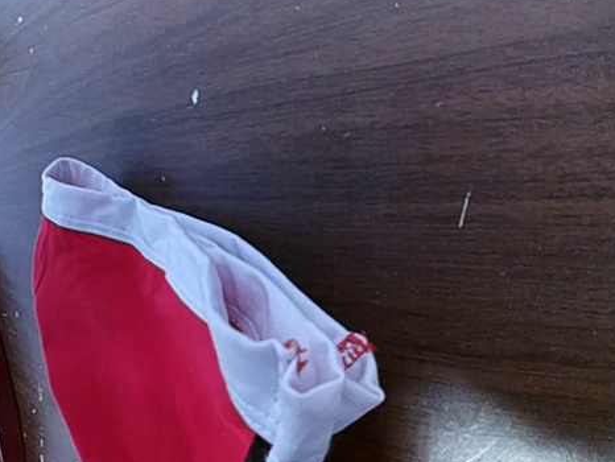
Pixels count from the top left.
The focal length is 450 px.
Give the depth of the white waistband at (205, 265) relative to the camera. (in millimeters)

~116 millimeters.

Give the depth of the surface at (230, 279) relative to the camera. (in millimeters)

~114 millimeters.

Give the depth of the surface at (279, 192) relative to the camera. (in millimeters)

~143 millimeters.

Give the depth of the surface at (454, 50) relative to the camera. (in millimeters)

~107 millimeters.

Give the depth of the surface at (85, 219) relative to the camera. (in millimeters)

~161 millimeters.

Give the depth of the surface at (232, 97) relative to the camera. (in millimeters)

~152 millimeters.

